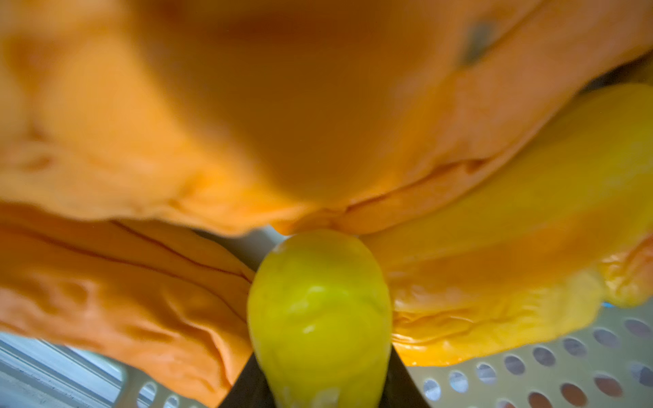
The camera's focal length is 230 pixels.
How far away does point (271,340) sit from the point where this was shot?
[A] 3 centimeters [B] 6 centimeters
[B]
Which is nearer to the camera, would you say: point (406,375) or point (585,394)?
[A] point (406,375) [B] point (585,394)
[A]
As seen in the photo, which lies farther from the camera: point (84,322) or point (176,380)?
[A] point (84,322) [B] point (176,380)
[B]
